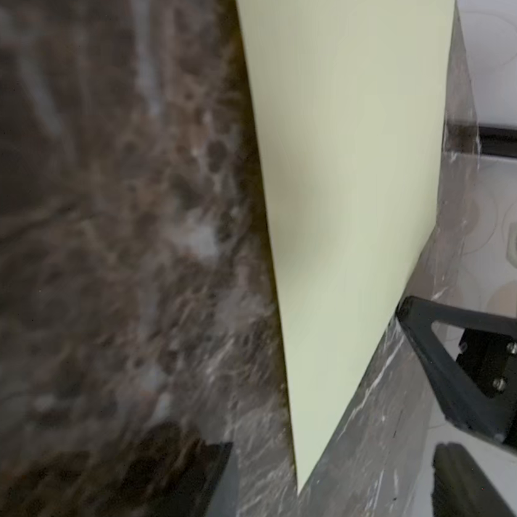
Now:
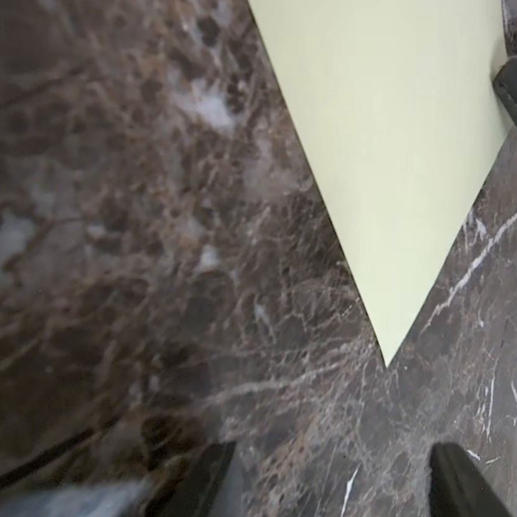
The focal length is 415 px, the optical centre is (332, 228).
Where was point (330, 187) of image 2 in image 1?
[288, 312]
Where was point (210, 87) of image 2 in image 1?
[205, 215]
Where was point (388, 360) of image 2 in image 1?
[303, 481]
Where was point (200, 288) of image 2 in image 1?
[146, 446]
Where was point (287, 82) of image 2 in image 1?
[271, 207]
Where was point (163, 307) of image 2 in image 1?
[101, 480]
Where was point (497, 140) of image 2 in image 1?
[422, 243]
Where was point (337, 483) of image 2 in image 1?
out of view
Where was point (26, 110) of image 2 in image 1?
out of view
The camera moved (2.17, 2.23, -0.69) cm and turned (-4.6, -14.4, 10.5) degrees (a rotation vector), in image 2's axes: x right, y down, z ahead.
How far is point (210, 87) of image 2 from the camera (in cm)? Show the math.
Same point in image 1: (205, 215)
Lens distortion: small, but non-square pixels can throw off triangulation
Depth ≈ 9.0 cm
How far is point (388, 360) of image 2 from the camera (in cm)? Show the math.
Same point in image 1: (303, 481)
Lens distortion: small, but non-square pixels can throw off triangulation
Depth ≈ 16.2 cm
